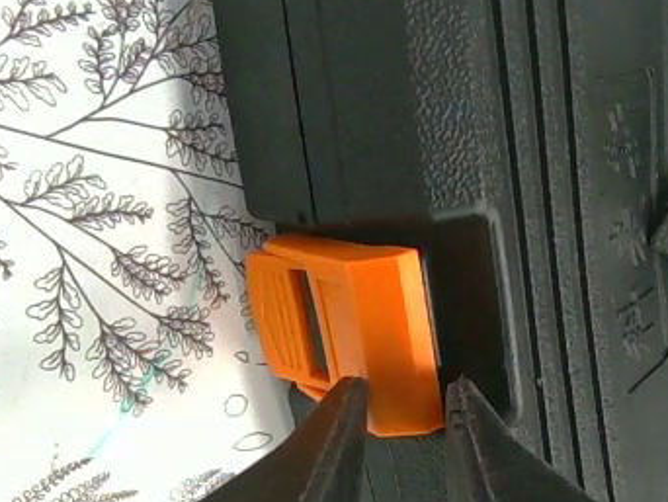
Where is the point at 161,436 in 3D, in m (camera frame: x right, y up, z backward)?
(-0.038, -0.041, -0.171)

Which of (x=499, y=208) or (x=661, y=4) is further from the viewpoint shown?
(x=661, y=4)

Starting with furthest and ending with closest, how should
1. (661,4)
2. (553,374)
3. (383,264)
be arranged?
1. (661,4)
2. (553,374)
3. (383,264)

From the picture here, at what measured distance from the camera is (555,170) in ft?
0.52

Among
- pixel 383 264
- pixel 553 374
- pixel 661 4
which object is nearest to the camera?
pixel 383 264

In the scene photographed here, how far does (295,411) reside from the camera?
187mm

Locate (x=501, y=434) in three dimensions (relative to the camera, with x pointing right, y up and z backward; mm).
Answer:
(24, -27, -107)

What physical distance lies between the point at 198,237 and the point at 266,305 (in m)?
0.02

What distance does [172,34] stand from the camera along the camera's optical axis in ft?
0.55

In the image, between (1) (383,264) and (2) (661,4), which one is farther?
(2) (661,4)

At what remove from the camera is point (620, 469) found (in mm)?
179

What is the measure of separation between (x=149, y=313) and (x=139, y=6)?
0.06 metres

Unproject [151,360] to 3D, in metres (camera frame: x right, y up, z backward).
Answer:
(-0.039, -0.024, -0.168)

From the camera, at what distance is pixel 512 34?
5.67 inches

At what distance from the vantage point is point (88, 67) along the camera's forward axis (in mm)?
157

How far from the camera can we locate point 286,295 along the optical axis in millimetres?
162

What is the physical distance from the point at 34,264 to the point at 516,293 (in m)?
0.09

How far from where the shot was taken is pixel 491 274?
14.2cm

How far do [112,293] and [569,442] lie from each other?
10.5cm

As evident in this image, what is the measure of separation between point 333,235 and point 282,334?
2.6cm

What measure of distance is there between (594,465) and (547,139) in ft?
0.26

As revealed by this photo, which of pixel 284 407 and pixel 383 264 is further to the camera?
pixel 284 407

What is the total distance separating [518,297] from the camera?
0.15 m
